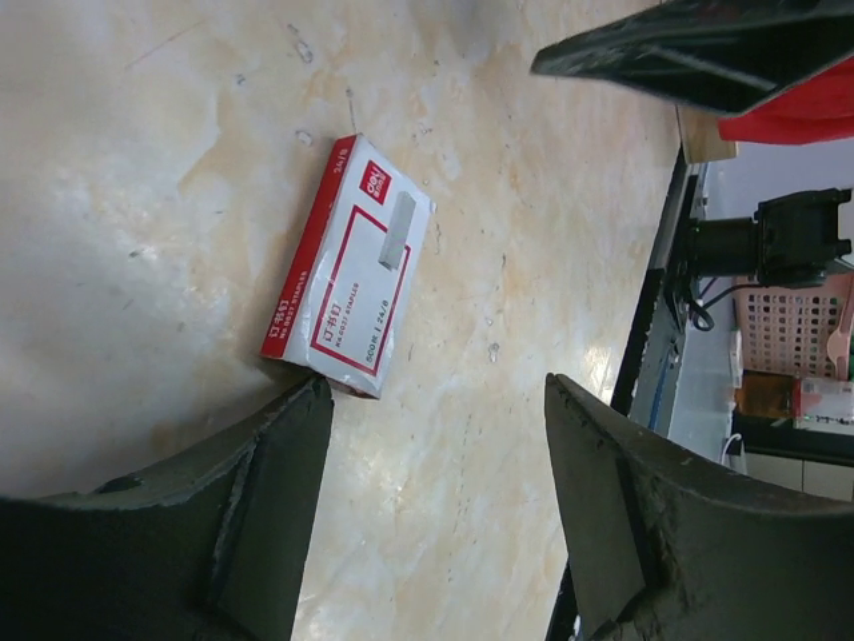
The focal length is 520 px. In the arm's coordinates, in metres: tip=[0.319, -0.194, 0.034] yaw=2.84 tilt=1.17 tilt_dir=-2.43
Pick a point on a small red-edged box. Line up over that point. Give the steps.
Small red-edged box: at (336, 321)
Going straight down, the gripper lands at: (390, 384)
Offset right in the picture ≈ -0.023 m
Offset up in the picture ≈ 0.019 m
Picture right, in the arm's axes = (cos(yaw), sin(yaw)) = (cos(2.84), sin(2.84)) = (-0.955, 0.297)
Picture up, in the arm's axes = (-sin(yaw), cos(yaw)) = (-0.297, -0.955)
Move = offset right * picture right + offset up * picture up = -0.023 * (-0.955, 0.297) + 0.019 * (-0.297, -0.955) = (0.016, -0.025) m
Goal = tip + move = (0.319, -0.194) + (0.016, -0.025) = (0.335, -0.219) m
Length of the move = sqrt(0.016^2 + (-0.025)^2) = 0.030 m
Lined up already (within 0.02 m)? 0.030 >= 0.02, so no
